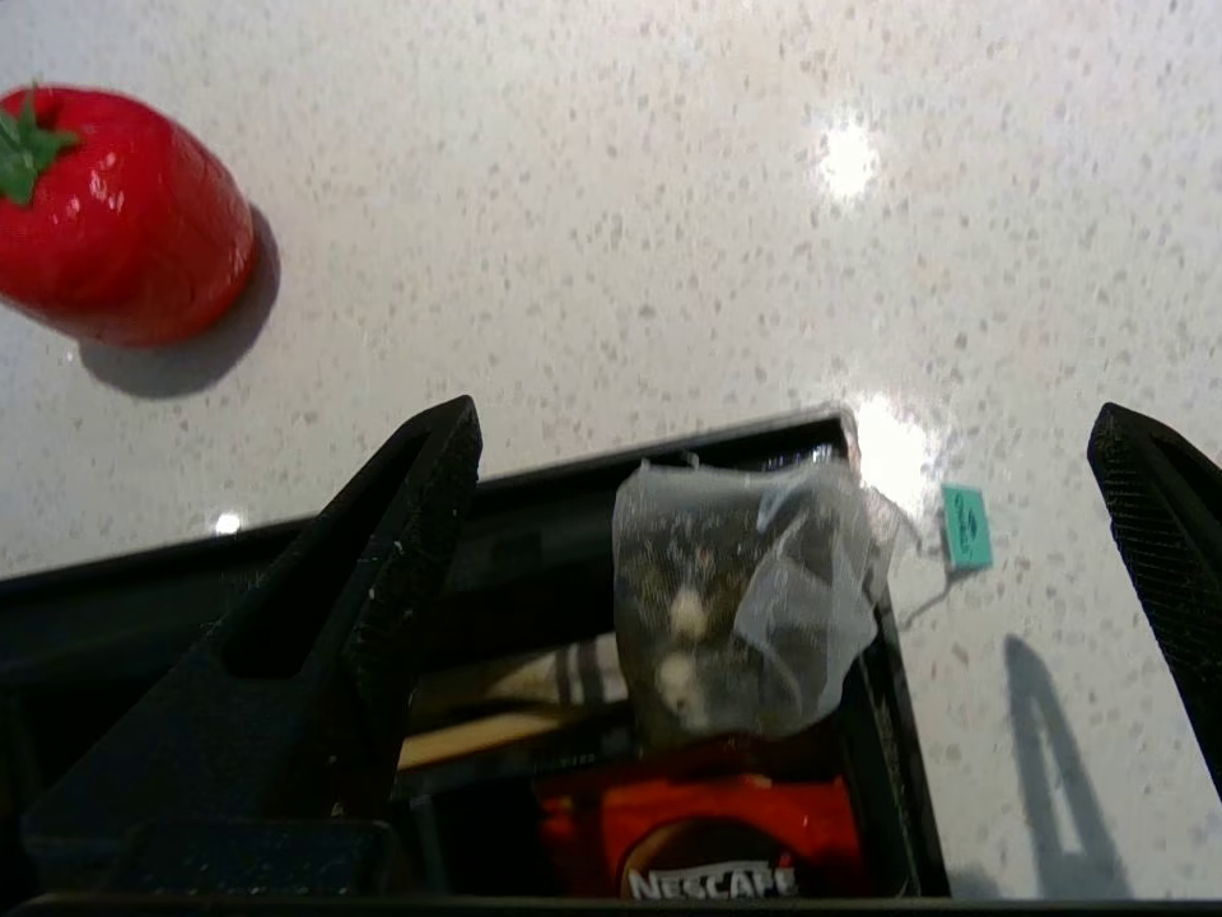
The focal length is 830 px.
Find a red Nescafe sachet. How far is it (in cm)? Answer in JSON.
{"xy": [705, 853], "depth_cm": 14.2}
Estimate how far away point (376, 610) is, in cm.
8.3
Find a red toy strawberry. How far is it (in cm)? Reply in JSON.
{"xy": [94, 210], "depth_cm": 22.6}
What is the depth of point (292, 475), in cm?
26.5
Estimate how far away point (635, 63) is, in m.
0.279
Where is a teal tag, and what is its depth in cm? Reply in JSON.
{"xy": [966, 526], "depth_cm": 22.4}
